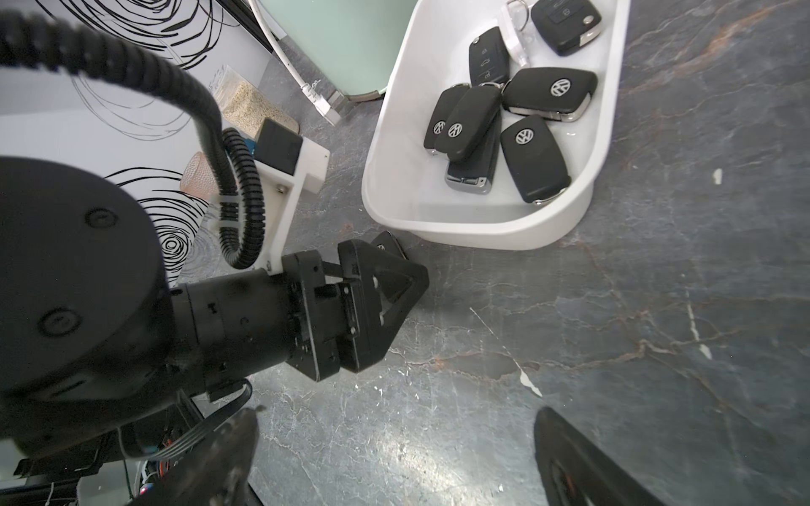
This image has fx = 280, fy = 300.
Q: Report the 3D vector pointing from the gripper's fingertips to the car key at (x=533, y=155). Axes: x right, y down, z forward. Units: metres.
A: (0.098, -0.115, 0.108)
